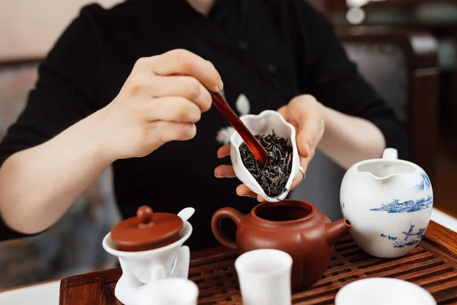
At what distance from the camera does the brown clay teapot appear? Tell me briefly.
Approximately 672mm.

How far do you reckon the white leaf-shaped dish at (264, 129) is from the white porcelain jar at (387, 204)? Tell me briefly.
Roughly 180mm.

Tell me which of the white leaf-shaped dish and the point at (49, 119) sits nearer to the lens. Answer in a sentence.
That would be the white leaf-shaped dish.

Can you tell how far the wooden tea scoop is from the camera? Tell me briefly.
Looks like 724mm.

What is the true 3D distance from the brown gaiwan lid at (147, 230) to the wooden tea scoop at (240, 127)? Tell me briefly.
Approximately 147mm.

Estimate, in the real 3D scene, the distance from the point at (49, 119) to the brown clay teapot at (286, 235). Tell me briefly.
Around 423mm.

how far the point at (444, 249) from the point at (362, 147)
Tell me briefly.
roughly 311mm

